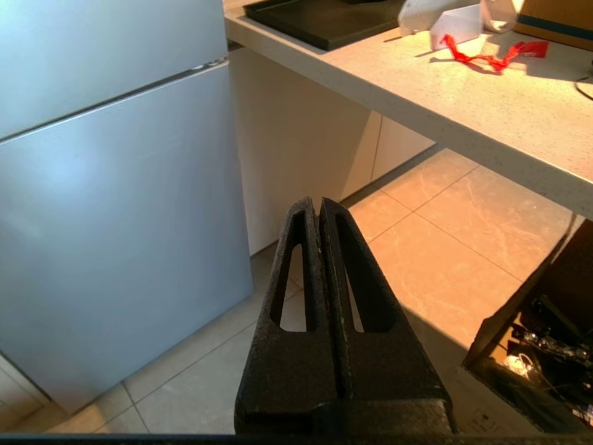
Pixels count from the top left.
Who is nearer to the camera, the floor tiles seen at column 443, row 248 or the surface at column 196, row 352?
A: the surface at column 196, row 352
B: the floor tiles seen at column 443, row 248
A
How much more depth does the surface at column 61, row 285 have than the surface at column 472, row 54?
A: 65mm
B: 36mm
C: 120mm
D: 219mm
C
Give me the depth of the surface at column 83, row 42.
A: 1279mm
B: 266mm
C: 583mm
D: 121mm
C
